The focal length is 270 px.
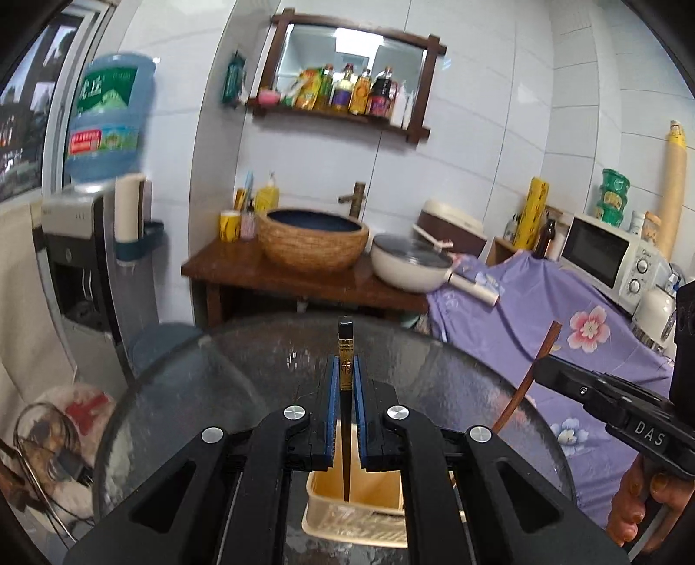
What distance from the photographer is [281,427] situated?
7.2 cm

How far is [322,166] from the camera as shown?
102.8 cm

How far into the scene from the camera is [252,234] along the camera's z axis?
3.274 feet

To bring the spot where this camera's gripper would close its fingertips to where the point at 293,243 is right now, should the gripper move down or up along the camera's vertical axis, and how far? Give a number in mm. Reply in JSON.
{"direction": "up", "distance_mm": 173}

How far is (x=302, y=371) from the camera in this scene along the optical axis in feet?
1.483

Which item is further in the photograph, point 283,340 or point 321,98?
point 321,98

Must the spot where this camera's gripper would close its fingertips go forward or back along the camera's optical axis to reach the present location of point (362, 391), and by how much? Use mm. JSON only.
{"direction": "back", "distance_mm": 37}

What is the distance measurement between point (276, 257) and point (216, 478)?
0.778m

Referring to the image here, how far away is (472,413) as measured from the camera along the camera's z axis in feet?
1.375

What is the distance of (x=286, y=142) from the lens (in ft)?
3.186

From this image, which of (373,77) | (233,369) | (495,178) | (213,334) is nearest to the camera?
(233,369)

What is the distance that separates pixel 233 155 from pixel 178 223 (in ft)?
1.368

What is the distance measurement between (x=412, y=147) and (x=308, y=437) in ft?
3.894

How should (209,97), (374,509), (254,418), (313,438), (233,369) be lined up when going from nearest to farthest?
(313,438), (374,509), (254,418), (233,369), (209,97)

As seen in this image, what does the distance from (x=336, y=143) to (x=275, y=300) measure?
0.699 meters

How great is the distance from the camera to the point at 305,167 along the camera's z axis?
1.024 metres

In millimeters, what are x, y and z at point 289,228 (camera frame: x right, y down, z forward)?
(-164, -179, 726)

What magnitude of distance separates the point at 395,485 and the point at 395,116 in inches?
43.79

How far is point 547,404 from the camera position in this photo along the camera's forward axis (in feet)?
1.847

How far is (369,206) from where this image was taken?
1.116 meters

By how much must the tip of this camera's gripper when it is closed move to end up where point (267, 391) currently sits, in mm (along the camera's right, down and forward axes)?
(-127, 123, 260)

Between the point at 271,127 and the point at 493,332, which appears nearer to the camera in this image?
the point at 493,332

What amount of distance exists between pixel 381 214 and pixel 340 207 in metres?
0.182

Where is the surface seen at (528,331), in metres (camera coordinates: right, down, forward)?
(0.597, 0.128, 0.723)

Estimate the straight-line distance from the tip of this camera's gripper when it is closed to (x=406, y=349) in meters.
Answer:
0.473

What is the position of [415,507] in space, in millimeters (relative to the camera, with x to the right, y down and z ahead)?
(15, 46, 42)

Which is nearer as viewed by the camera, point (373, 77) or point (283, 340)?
point (283, 340)
